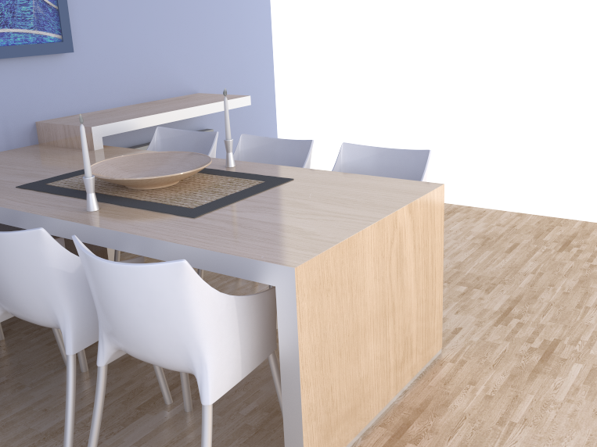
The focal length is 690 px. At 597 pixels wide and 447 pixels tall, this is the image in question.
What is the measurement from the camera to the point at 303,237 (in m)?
2.10

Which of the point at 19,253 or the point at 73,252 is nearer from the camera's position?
the point at 19,253

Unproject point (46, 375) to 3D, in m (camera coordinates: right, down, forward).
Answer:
(-1.01, 0.61, 2.85)

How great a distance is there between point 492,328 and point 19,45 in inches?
107

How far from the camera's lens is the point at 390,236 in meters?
2.32

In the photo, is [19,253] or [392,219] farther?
[392,219]

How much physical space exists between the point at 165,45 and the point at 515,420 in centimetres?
324

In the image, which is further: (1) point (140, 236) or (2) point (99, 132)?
(2) point (99, 132)

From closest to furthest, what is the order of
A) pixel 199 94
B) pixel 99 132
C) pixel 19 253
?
1. pixel 19 253
2. pixel 99 132
3. pixel 199 94

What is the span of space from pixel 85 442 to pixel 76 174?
1.19 meters

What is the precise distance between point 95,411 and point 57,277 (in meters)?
0.43

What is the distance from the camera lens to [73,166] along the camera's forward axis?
10.6 ft

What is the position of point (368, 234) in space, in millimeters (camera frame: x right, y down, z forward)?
(220, 33, 2188)

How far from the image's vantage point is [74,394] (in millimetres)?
2239

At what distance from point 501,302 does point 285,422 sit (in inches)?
63.3

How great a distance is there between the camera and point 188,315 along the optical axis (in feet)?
5.99

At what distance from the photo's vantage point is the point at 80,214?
2.46 meters

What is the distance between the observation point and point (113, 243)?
89.9 inches

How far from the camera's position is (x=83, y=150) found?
2.44 meters

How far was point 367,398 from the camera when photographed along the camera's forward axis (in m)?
2.34

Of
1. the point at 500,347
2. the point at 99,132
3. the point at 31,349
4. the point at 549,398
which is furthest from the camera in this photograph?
the point at 99,132

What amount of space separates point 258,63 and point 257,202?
120 inches

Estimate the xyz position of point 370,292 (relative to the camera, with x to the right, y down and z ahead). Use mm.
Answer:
(234, 225, 2256)
